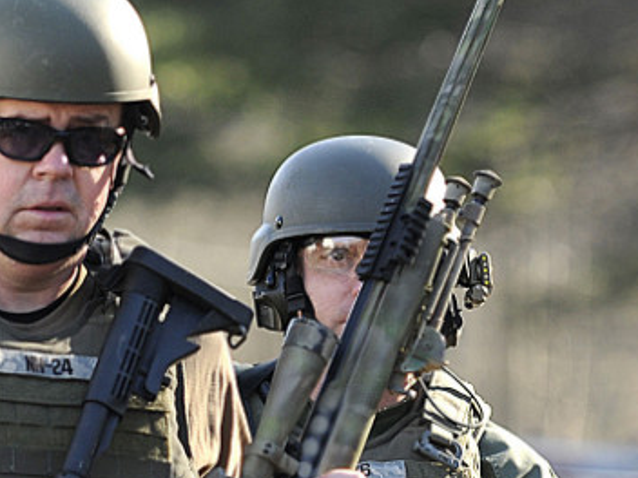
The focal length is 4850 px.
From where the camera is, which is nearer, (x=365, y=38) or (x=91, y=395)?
(x=91, y=395)

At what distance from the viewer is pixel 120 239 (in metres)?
7.99

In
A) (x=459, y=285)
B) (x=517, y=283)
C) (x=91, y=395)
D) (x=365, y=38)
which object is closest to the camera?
(x=91, y=395)

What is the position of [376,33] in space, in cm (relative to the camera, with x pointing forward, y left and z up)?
(3986, -47, 169)

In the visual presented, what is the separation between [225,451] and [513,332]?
49918mm

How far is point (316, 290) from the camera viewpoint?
9578mm

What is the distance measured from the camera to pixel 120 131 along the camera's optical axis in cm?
770

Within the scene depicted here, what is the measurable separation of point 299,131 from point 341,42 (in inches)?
34.4

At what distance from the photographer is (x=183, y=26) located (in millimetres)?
40667

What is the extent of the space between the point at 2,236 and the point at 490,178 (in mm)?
940

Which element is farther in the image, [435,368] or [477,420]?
[477,420]

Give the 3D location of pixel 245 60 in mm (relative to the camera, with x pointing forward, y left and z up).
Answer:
(40466, 612, 1489)

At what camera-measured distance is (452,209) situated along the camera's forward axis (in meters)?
8.02

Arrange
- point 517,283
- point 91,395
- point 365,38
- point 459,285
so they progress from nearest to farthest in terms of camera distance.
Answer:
point 91,395, point 459,285, point 365,38, point 517,283

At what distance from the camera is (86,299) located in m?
7.82

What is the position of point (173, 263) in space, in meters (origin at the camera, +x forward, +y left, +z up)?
(7.62, 0.23, -0.04)

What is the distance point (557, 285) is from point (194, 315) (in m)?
43.4

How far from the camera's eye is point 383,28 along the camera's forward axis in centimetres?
3989

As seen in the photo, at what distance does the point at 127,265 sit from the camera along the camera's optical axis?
768 centimetres

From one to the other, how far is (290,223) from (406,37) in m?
30.6

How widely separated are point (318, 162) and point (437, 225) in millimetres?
1885

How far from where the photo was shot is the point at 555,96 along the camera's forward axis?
4170 cm
